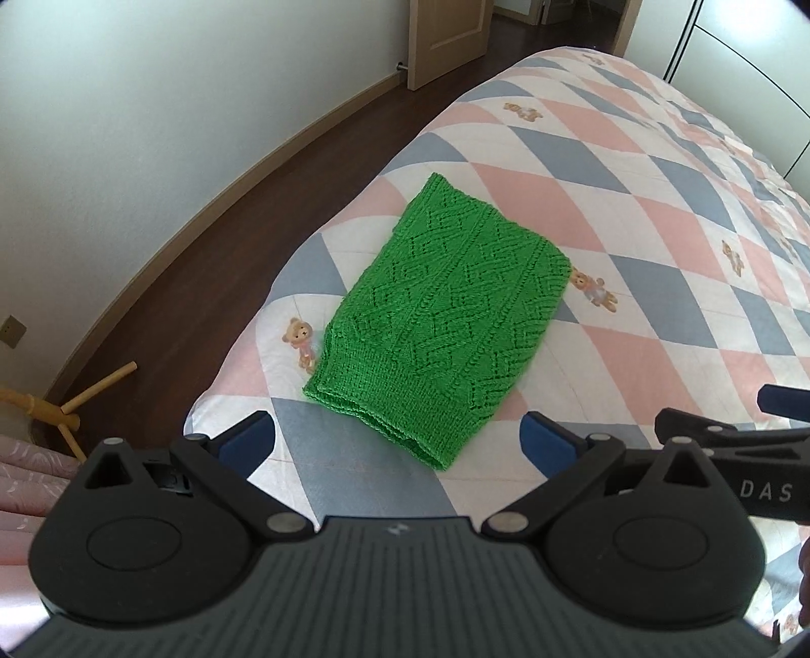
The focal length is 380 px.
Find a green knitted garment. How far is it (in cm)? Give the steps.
Position in the image: (446, 324)
Edge pixels: (362, 272), (517, 380)
Apparent span = √((517 - 362)² + (380 - 272)²) = 189 px
Physical span ≈ 18.4 cm
Distance = focal length · physical span / apparent span = 380 · 18.4 / 189 = 37.0 cm
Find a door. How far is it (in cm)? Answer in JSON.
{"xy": [446, 36], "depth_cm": 145.2}
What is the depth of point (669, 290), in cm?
43.7
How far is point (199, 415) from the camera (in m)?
0.372
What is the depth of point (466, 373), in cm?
32.3
